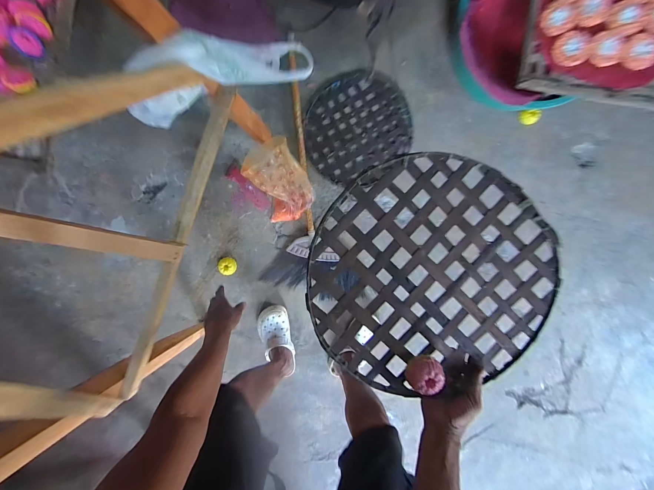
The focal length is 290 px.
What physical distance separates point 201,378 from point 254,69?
1.591ft

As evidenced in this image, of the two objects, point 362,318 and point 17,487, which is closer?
point 362,318

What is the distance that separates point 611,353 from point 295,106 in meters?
1.342

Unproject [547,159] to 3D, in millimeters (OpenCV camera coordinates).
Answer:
(745, -288, 995)

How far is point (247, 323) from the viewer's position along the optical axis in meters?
1.020

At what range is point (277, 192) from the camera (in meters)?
0.876

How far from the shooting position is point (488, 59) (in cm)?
86.2

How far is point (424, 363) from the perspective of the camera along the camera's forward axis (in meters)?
0.481

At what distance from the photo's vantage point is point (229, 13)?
2.980 feet

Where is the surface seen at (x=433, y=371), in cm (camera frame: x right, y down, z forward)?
(16.9, 20.2, 46.9)

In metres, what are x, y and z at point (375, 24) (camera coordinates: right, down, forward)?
(0.154, -0.695, 0.930)

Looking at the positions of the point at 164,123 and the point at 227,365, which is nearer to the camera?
the point at 164,123

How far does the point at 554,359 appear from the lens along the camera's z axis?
1.020 metres

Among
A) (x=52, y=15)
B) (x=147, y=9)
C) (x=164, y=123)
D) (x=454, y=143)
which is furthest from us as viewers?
(x=454, y=143)

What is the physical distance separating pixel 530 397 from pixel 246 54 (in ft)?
4.297

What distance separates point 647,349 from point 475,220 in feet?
3.411

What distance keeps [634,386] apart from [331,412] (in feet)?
3.396

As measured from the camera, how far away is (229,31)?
938 millimetres

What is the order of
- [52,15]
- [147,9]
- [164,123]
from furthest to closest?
[52,15] > [164,123] > [147,9]

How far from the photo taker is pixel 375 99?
961 millimetres

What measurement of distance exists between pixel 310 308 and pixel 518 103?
82.6cm

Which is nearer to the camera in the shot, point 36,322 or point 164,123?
point 164,123

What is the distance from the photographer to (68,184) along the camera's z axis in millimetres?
945
